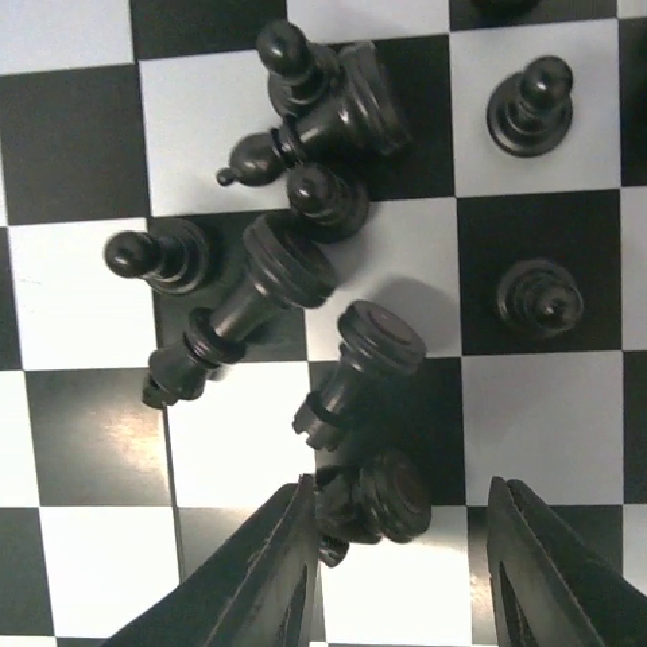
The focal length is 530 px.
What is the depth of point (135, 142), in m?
0.109
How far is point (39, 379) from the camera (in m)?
0.115
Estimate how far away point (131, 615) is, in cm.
11.9
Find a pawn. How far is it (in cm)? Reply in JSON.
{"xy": [531, 104], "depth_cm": 8.2}
